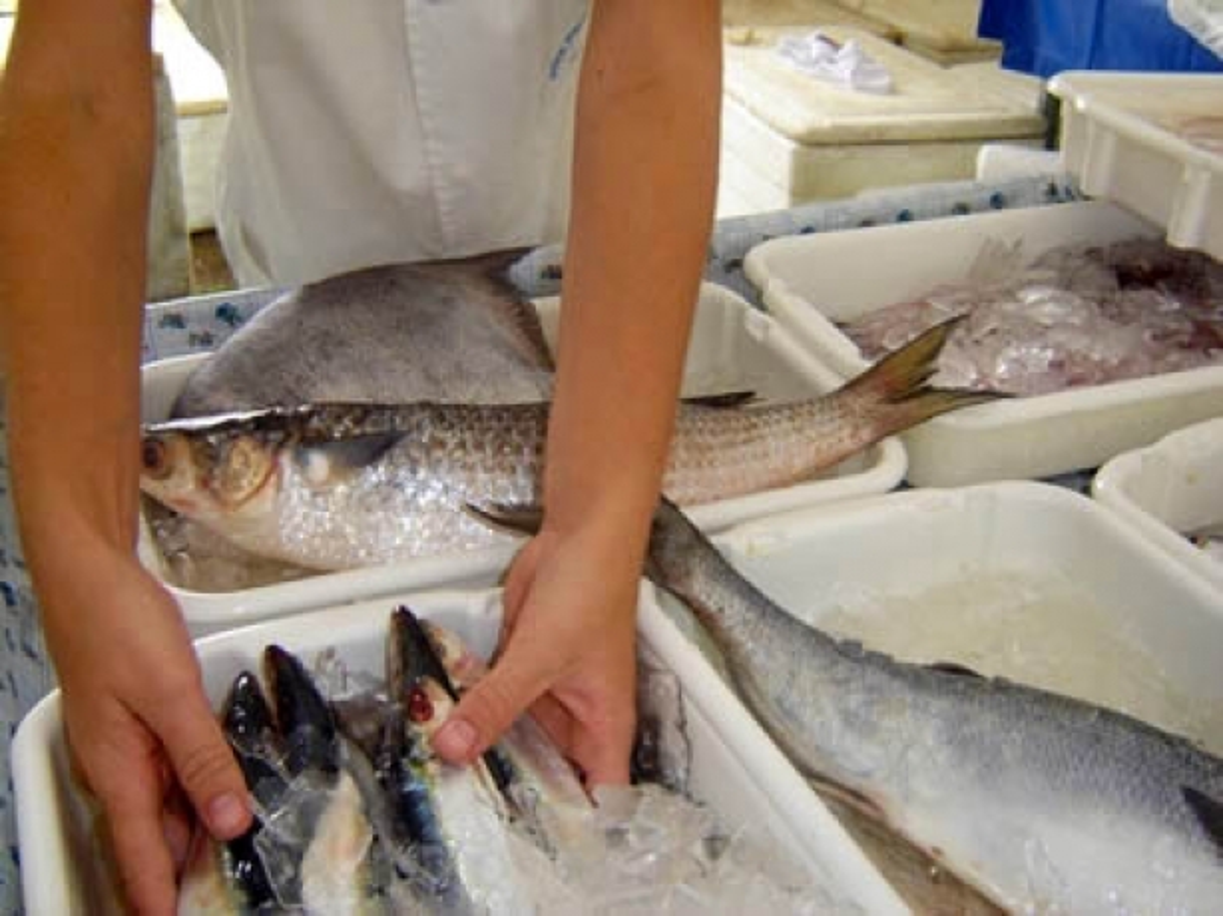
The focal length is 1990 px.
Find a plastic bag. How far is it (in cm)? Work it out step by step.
Pixel: (835, 62)
Endpoints: (777, 42), (891, 82)
Size in the image = sqrt((891 - 777)^2 + (82 - 42)^2) = 121 px
True size: about 14.0 cm
Depth = focal length * true size / size in the image = 1990 * 14.0 / 121 = 230.2 cm
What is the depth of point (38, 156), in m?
0.823
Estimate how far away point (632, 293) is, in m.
0.860
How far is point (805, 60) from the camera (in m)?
2.356
